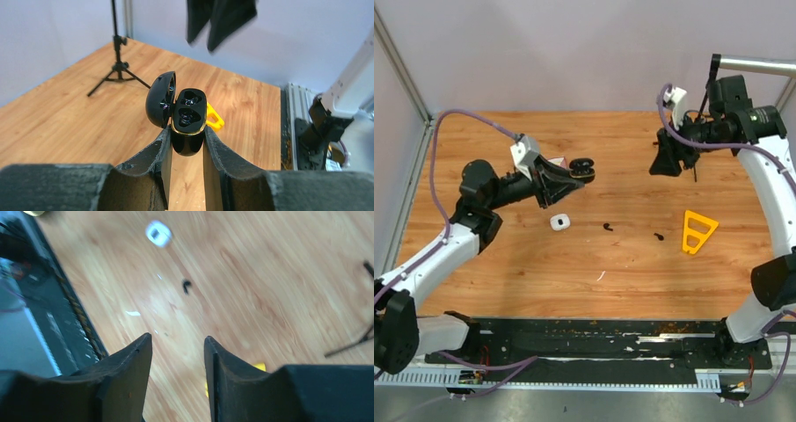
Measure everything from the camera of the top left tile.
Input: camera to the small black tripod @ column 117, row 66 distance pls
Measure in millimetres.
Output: 555 mm
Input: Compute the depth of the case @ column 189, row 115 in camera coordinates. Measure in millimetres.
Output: 127 mm
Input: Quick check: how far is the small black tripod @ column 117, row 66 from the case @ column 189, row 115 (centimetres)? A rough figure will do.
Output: 49 cm
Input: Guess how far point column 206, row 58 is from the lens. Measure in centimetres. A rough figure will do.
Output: 83 cm
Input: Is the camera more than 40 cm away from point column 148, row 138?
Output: yes
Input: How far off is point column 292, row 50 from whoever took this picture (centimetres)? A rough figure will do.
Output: 69 cm
